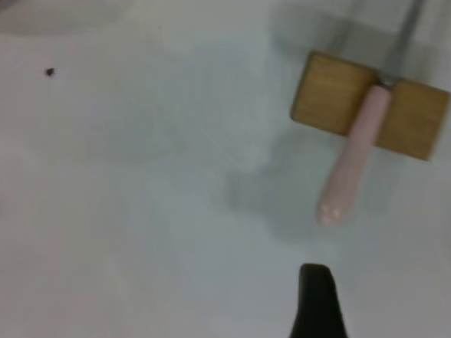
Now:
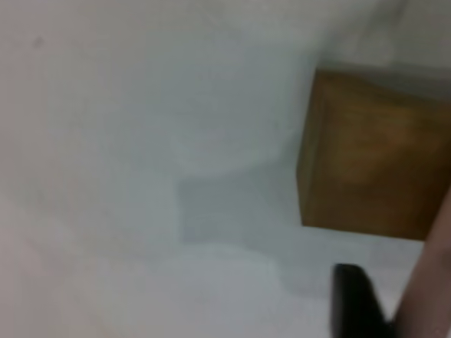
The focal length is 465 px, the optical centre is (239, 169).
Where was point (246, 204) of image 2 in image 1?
[249, 146]
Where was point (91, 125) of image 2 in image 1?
[165, 85]
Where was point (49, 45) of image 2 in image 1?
[151, 35]
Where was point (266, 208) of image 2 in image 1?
[261, 150]
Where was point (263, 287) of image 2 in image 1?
[252, 206]
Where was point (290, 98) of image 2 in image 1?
[283, 81]
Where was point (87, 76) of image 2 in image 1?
[169, 55]
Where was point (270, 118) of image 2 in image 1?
[270, 92]
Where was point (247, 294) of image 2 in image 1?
[241, 211]
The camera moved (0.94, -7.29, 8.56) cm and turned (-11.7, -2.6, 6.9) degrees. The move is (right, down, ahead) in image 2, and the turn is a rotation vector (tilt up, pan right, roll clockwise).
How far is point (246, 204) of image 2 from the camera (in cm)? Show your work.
In image 1: (249, 146)
Lens distortion: small
With the camera's turn undone = (249, 146) rotated by (11.7, 2.6, -6.9) degrees = (262, 46)
Disparity in y = 46 - 204 = -158 px
Pixels from centre = 46 - 169 = -123 px
Depth = (focal length * move down - pixels from centre * move ahead) / disparity = (465 * (-7.29) - (-123) * 8.56) / (-158) = (-3389.85 - (-1052.88)) / (-158) = -2336.97 / (-158) = 14.8 cm
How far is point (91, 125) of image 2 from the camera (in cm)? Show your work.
In image 1: (165, 85)
Lens distortion: small
With the camera's turn undone = (165, 85) rotated by (11.7, 2.6, -6.9) degrees = (167, -8)
Disparity in y = -8 - 125 = -133 px
Pixels from centre = -8 - 169 = -177 px
Depth = (focal length * move down - pixels from centre * move ahead) / disparity = (465 * (-7.29) - (-177) * 8.56) / (-133) = (-3389.85 - (-1515.12)) / (-133) = -1874.73 / (-133) = 14.1 cm
